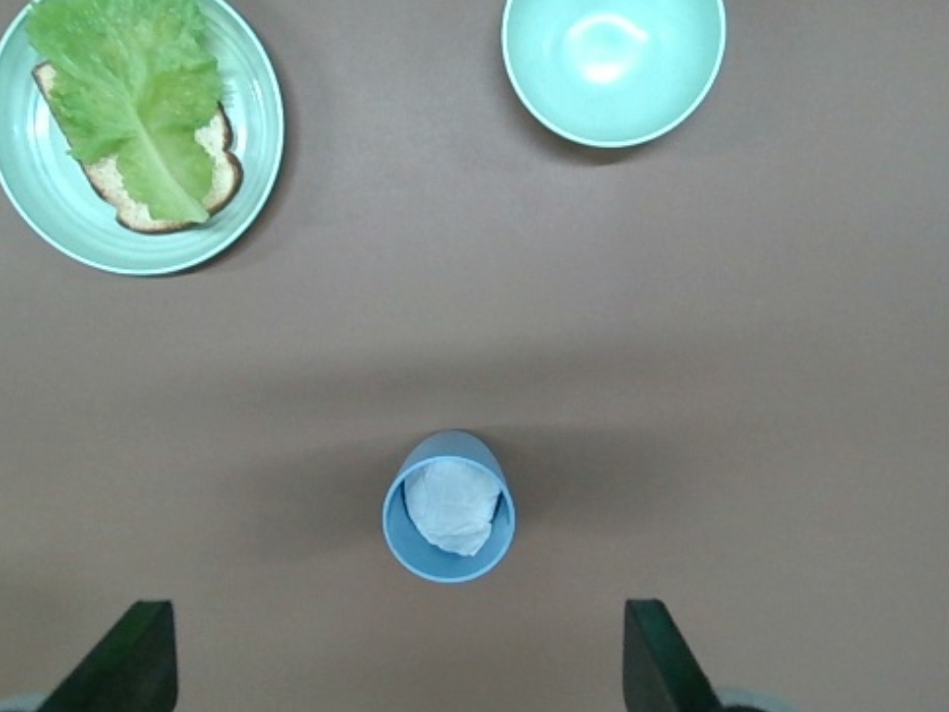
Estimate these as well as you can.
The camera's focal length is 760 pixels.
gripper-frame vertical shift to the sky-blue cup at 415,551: 10 centimetres down
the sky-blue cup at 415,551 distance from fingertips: 32 centimetres
